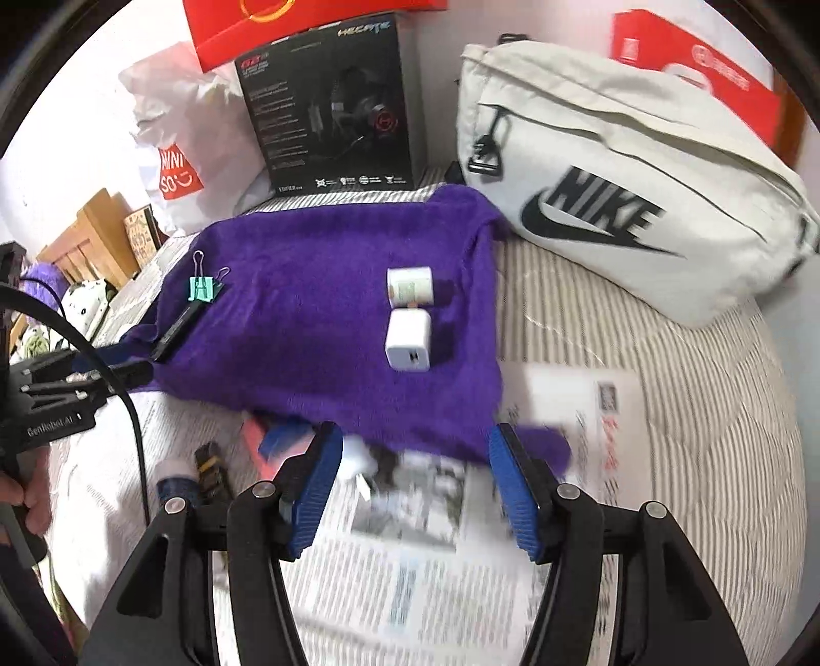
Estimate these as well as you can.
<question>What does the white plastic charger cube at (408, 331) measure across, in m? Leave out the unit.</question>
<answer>0.026</answer>
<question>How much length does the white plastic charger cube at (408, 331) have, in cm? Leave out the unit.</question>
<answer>4.0</answer>
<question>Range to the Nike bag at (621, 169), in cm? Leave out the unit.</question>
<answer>17.2</answer>
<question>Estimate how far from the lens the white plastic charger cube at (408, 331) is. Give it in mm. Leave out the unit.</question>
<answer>194</answer>
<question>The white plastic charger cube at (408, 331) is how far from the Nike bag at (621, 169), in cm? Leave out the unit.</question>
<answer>20.4</answer>
